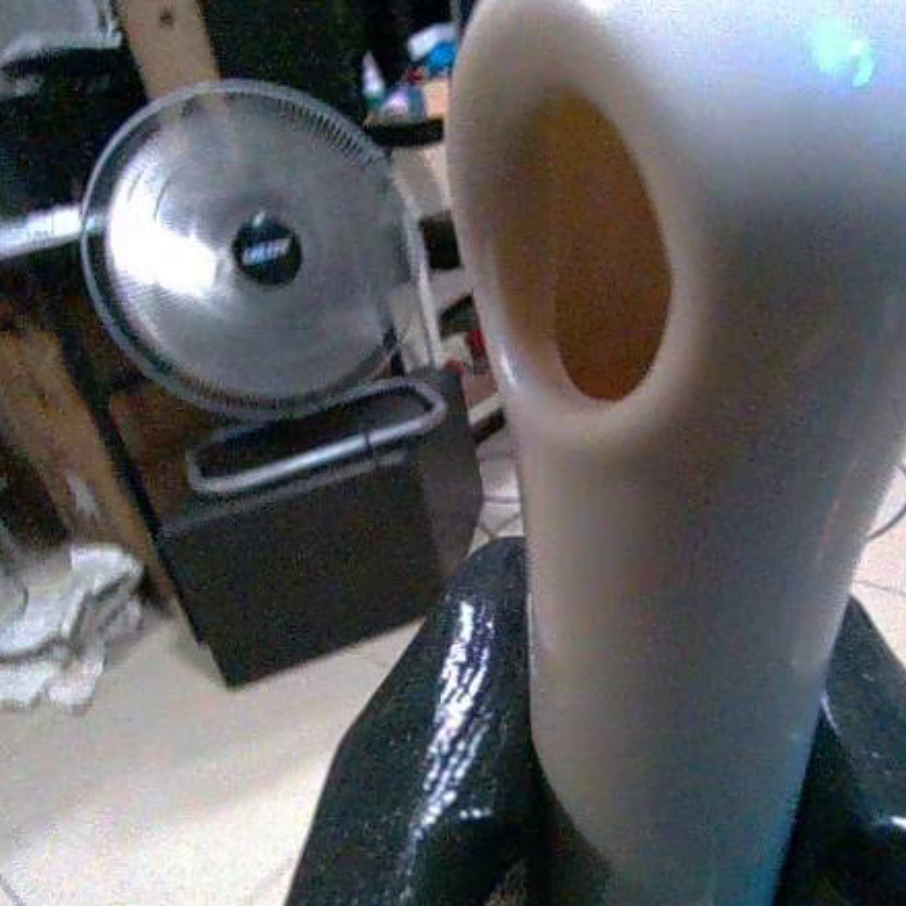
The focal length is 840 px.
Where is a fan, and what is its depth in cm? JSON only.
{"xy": [252, 246], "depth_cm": 104.3}
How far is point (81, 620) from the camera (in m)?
1.244
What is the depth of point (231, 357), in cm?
105.5
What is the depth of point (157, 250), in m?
1.003
